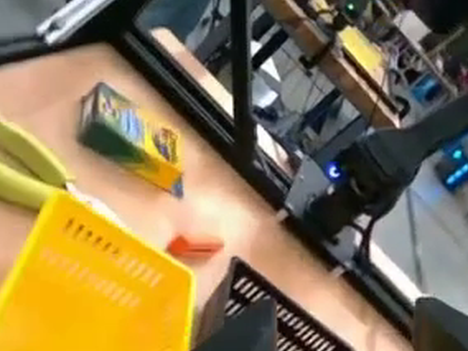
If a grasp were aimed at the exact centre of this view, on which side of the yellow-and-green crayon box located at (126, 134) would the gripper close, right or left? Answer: right
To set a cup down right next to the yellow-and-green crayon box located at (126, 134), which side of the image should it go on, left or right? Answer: left
